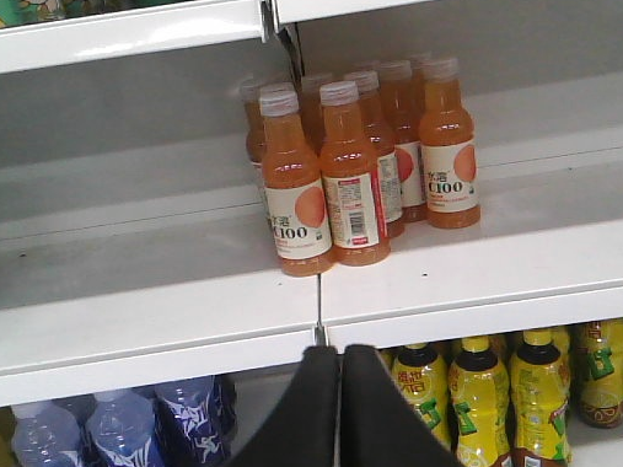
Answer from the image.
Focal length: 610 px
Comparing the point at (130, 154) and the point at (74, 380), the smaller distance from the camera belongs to the point at (74, 380).
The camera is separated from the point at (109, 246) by 0.858 m.
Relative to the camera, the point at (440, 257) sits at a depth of 0.663 m.
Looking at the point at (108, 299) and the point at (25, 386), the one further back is the point at (108, 299).
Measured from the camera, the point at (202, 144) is 0.859 m away.
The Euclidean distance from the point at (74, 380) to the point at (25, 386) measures 0.046 m.
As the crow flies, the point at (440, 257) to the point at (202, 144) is 0.384 m.
